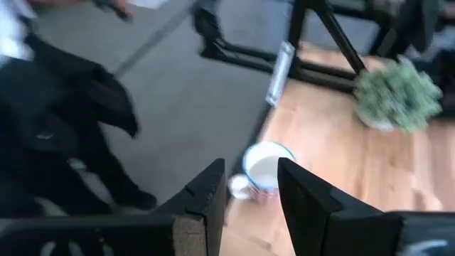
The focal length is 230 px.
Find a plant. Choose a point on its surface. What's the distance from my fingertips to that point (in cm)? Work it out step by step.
Where the fingertips would meet: at (254, 167), depth ≈ 10.9 cm
Plant: at (395, 94), depth ≈ 44.0 cm
Forward = object depth - fingertip depth = 44.0 - 10.9 = 33.1 cm
Right of the fingertips ≈ 30.5 cm
Down from the fingertips ≈ -8.3 cm
Distance = √(forward² + right² + down²) = √(33.1² + 30.5² + (-8.3)²) = 45.8 cm
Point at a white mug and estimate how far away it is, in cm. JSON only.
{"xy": [264, 171], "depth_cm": 37.6}
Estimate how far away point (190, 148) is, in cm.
151.7
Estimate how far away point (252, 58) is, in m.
0.700
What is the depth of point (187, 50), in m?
2.228
